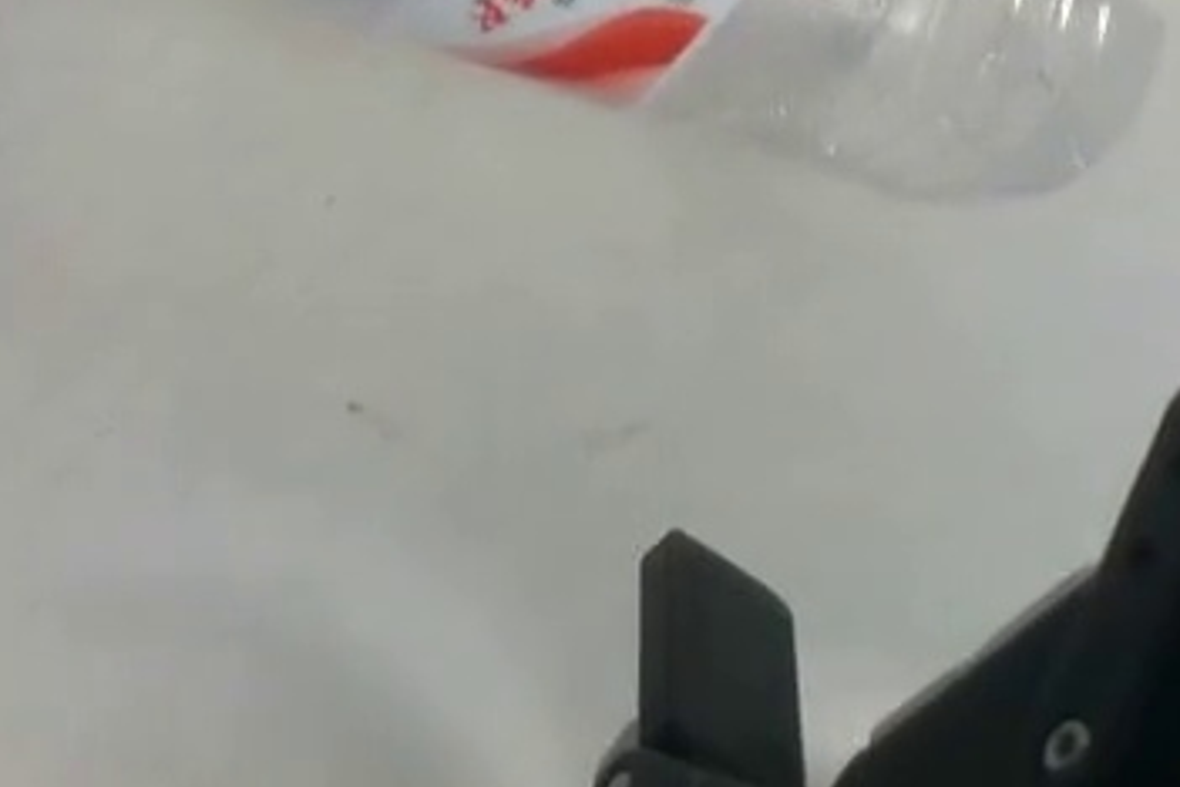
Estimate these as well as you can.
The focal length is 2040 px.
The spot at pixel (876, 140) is 6.0 cm above the table.
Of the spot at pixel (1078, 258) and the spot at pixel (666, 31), the spot at pixel (666, 31) is higher.
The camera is 28.2 cm above the table.
